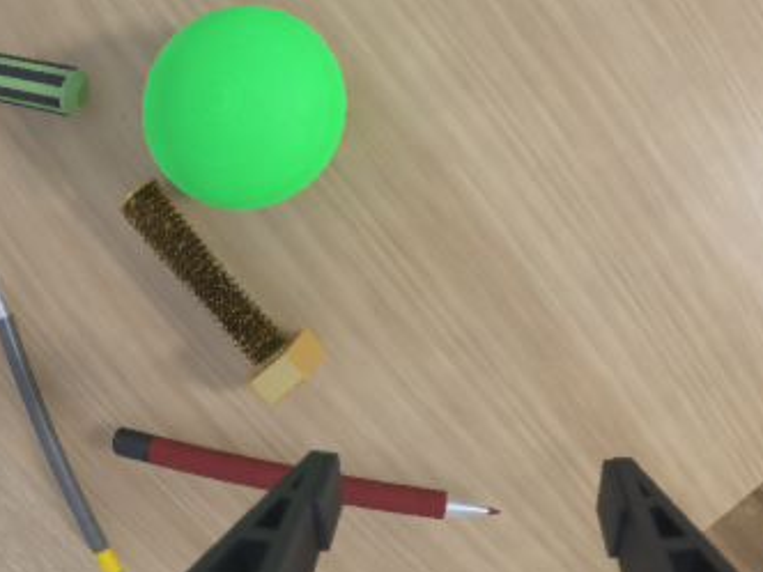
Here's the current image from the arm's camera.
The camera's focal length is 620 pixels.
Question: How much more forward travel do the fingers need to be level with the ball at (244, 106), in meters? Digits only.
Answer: 0.034

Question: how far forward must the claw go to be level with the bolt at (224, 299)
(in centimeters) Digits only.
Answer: 6.2

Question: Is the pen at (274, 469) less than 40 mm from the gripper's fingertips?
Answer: no

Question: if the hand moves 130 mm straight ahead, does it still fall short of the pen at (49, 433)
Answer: no

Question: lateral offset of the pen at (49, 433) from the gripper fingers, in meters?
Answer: left 0.158

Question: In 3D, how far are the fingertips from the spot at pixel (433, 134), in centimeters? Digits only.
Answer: 11.5

